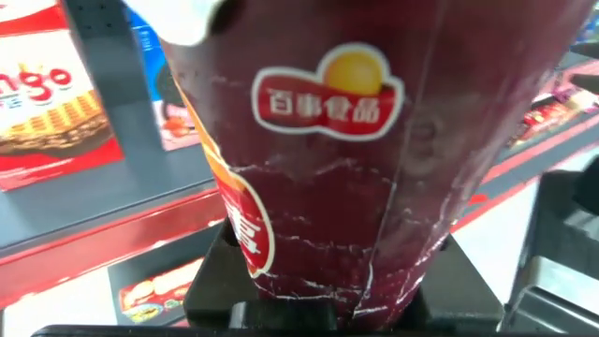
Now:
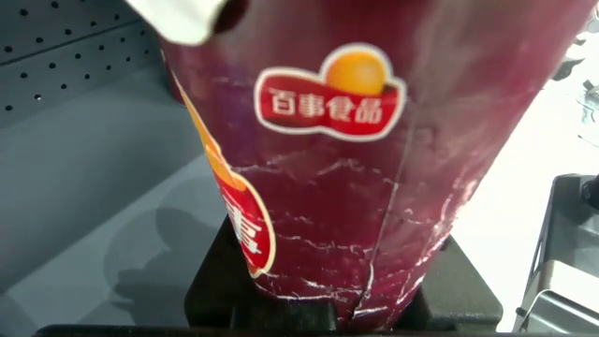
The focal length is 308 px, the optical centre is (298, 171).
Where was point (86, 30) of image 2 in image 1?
out of view
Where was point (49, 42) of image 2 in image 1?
out of view
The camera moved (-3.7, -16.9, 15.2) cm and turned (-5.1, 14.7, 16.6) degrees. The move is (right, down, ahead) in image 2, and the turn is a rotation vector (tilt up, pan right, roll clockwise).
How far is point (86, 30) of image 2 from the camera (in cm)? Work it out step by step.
Match in image 1: out of view, so can't triangulate
Estimated depth ≈ 27.6 cm
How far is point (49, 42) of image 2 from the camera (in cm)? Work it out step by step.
Match in image 1: out of view, so can't triangulate
Estimated depth ≈ 25.8 cm
